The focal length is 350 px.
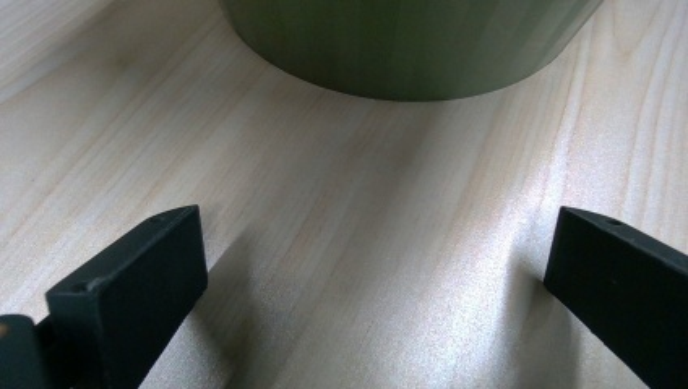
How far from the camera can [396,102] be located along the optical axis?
4.92 inches

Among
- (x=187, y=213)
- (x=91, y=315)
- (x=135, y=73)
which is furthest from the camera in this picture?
(x=135, y=73)

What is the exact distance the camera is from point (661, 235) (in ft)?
0.335

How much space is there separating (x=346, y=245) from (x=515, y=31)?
0.079 m

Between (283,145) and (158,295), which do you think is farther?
(283,145)

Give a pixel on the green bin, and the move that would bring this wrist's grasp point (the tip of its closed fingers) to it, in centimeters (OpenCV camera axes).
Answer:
(406, 44), offset (0.8, -5.1, -0.9)

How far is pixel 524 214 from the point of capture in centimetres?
10.5

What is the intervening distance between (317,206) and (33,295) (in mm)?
80

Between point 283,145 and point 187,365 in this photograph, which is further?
point 283,145

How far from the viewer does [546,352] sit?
88 millimetres

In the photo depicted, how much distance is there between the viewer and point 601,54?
13.6cm

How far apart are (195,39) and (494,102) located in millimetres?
117

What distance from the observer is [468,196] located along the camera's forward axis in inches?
4.26

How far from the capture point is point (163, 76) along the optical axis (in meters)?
0.130

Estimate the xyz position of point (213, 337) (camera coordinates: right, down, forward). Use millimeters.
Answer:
(-33, 37, 90)

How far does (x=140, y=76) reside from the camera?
5.12 inches

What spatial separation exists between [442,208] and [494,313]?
0.032 meters

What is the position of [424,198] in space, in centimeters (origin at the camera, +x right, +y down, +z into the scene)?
(2.5, 0.2, 10.8)
